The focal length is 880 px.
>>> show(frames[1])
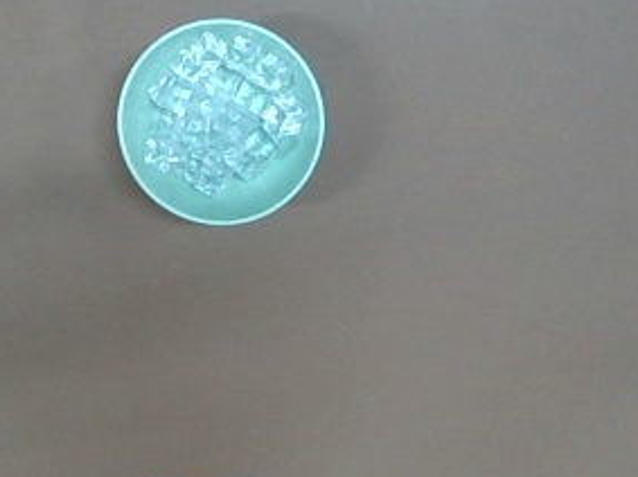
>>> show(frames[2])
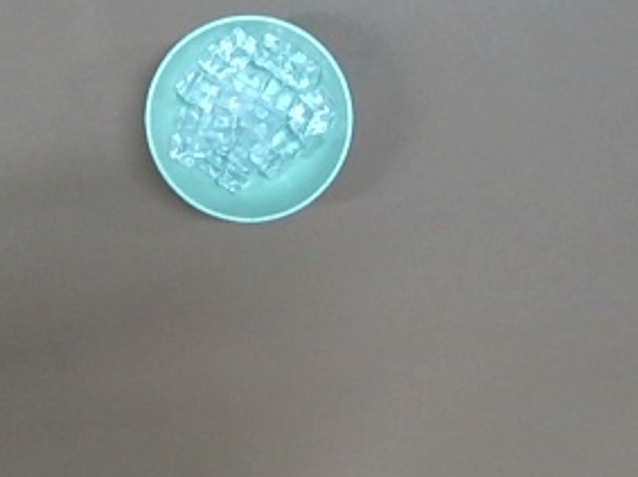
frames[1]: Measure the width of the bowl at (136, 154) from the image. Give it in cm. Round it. 14 cm.
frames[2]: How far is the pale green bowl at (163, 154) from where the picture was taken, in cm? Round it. 58 cm.
